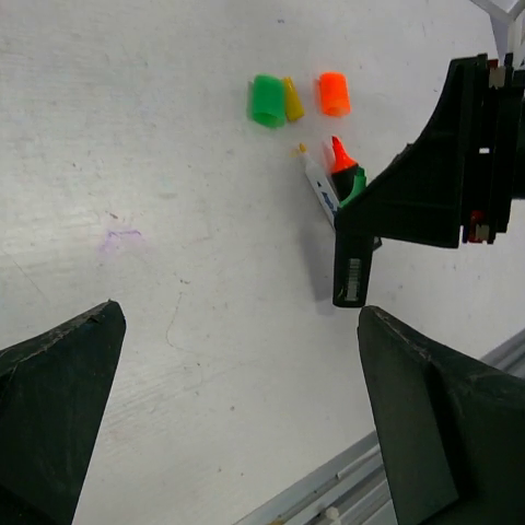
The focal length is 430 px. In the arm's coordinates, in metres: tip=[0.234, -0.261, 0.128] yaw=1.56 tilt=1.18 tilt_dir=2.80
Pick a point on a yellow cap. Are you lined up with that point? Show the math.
Yellow cap: pixel (292, 104)
Going straight down, the gripper lands at: (119, 325)
Gap right in the image ≈ 0.117 m
Gap up in the image ≈ 0.169 m
Image right, in the arm's axes = (cos(yaw), sin(yaw)) = (cos(1.56), sin(1.56)) = (0.011, 1.000)
Image up, in the arm's axes = (-sin(yaw), cos(yaw)) = (-1.000, 0.011)
Move = gap right × image right + gap up × image up = 0.117 × (0.011, 1.000) + 0.169 × (-1.000, 0.011) = (-0.168, 0.119) m
Goal = tip + move = (0.234, -0.261) + (-0.168, 0.119) = (0.066, -0.142) m
Length of the move = √((-0.168)² + 0.119²) = 0.206 m
Lined up (within 0.02 m)? 0.206 ≥ 0.02, so no
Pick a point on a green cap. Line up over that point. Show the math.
Green cap: pixel (268, 88)
Going straight down, the gripper lands at: (119, 325)
Gap right in the image ≈ 0.091 m
Gap up in the image ≈ 0.171 m
Image right, in the arm's axes = (cos(yaw), sin(yaw)) = (cos(1.56), sin(1.56)) = (0.011, 1.000)
Image up, in the arm's axes = (-sin(yaw), cos(yaw)) = (-1.000, 0.011)
Move = gap right × image right + gap up × image up = 0.091 × (0.011, 1.000) + 0.171 × (-1.000, 0.011) = (-0.170, 0.093) m
Goal = tip + move = (0.234, -0.261) + (-0.170, 0.093) = (0.064, -0.168) m
Length of the move = √((-0.170)² + 0.093²) = 0.194 m
Lined up already (within 0.02 m)? 0.194 ≥ 0.02, so no
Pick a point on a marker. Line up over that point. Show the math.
Marker: pixel (317, 175)
Going straight down, the gripper lands at: (119, 325)
Gap right in the image ≈ 0.148 m
Gap up in the image ≈ 0.122 m
Image right, in the arm's axes = (cos(yaw), sin(yaw)) = (cos(1.56), sin(1.56)) = (0.011, 1.000)
Image up, in the arm's axes = (-sin(yaw), cos(yaw)) = (-1.000, 0.011)
Move = gap right × image right + gap up × image up = 0.148 × (0.011, 1.000) + 0.122 × (-1.000, 0.011) = (-0.120, 0.149) m
Goal = tip + move = (0.234, -0.261) + (-0.120, 0.149) = (0.114, -0.112) m
Length of the move = √((-0.120)² + 0.149²) = 0.191 m
Lined up already (within 0.02 m)? 0.191 ≥ 0.02, so no
